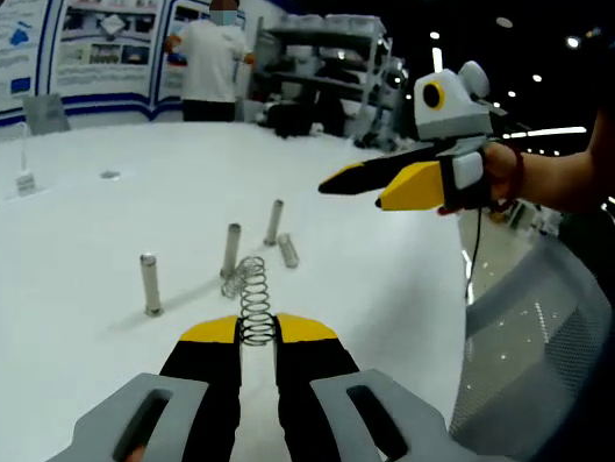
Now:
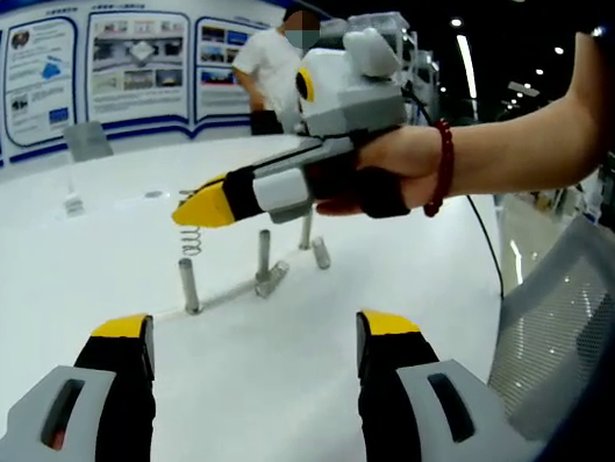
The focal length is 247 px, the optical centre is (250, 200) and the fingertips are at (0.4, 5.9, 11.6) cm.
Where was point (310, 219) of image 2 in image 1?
[279, 214]
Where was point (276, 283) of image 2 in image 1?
[241, 282]
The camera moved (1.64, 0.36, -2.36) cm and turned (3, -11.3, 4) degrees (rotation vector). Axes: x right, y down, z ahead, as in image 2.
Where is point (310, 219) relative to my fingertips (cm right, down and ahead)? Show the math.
Same point in image 1: (279, 214)
Lens distortion: too large to triangulate
Depth ≈ 30.2 cm
Right of the camera ≈ 7.6 cm
Down from the camera ≈ 2.4 cm
From the fingertips = (right, down, depth) - fingertips = (7.6, 2.4, 30.2) - (0.4, 5.9, 11.6) = (7.2, -3.5, 18.6) cm
Between the fingers? no
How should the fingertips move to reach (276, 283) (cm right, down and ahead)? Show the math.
Same point in image 1: (241, 282)
Lens distortion: small
Without the rotation = (241, 282) rotated by (-3, 11.3, -4) degrees = (297, 297)
Shift in x = 297 - 276 = 21 px
Pixels from centre = 297 - 250 = 47 px
Depth = (focal length × move right - pixels from centre × move ahead) / shift = (247 × 1.64 - 47 × (-2.36)) / 21 = (405.08 - (-110.92)) / 21 = 516 / 21 = 24.6 cm
Right of the camera ≈ 2.7 cm
Down from the camera ≈ 8.8 cm
From the fingertips = (right, down, depth) - fingertips = (2.7, 8.8, 24.6) - (0.4, 5.9, 11.6) = (2.3, 2.9, 13.0) cm
Between the fingers? no
